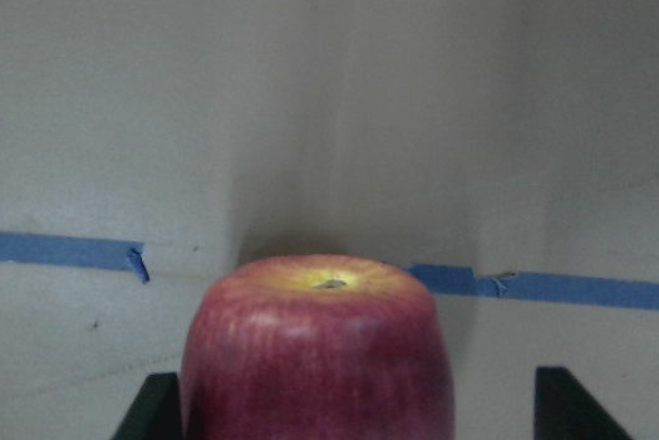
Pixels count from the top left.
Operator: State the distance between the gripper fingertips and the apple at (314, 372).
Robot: 3.3 cm
